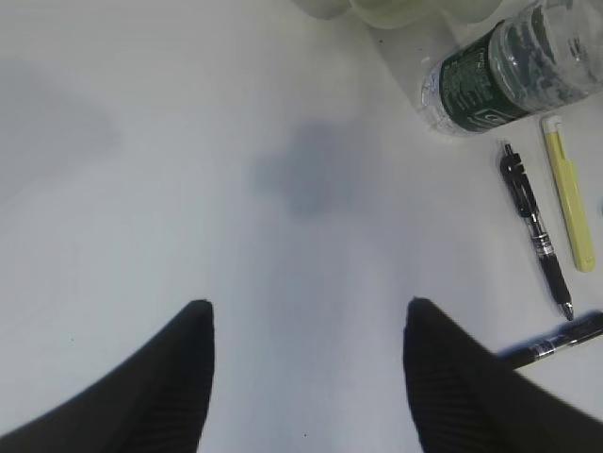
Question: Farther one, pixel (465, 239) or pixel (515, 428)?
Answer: pixel (465, 239)

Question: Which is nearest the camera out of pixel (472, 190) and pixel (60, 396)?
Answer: pixel (60, 396)

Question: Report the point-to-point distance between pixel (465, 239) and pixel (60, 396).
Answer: 285 millimeters

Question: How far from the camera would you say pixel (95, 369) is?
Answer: 273 millimeters

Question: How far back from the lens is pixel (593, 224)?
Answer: 381 millimeters

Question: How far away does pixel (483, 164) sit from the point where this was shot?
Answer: 355 millimeters

